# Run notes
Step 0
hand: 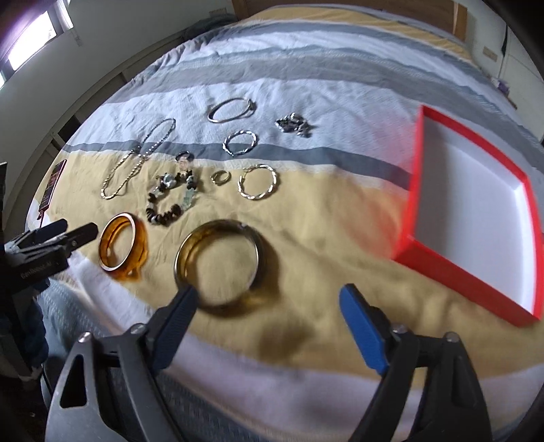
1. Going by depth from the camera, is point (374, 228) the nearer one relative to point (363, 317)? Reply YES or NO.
NO
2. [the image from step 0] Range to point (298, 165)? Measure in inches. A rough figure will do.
7 in
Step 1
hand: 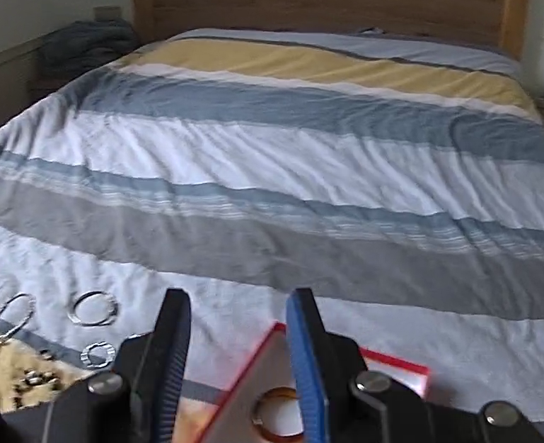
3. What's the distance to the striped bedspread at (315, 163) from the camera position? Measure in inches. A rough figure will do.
37 in
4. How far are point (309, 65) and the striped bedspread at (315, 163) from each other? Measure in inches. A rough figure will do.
26 in
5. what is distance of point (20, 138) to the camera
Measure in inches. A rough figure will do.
39 in
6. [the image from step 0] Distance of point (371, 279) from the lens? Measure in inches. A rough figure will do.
5 in
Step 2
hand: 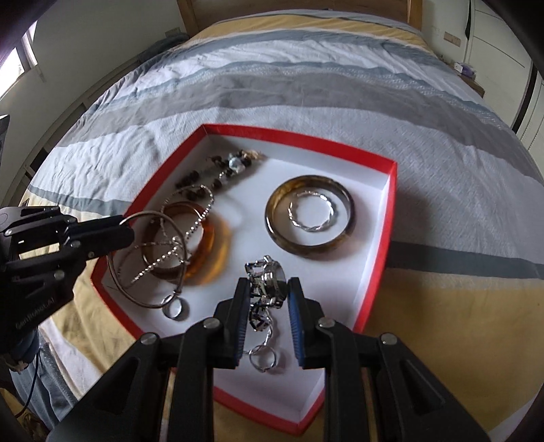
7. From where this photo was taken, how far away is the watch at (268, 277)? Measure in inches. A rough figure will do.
5 in
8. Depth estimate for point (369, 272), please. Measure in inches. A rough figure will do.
5 in
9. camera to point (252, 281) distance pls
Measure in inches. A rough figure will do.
5 in
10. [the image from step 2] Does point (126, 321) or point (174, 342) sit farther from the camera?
Point (126, 321)
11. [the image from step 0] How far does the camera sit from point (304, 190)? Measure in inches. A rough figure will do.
7 in
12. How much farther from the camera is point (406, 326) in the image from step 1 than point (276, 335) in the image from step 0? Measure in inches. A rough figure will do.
17 in
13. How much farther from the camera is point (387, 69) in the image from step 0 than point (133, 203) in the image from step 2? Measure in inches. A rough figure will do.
5 in
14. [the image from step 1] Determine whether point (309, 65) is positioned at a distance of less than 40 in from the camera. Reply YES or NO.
NO
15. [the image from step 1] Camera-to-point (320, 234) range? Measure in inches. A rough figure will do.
29 in
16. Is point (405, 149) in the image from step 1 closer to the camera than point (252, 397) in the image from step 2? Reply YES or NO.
NO
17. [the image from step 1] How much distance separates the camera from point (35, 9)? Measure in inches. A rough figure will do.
67 in
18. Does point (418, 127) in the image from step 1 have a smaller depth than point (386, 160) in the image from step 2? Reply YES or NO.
NO
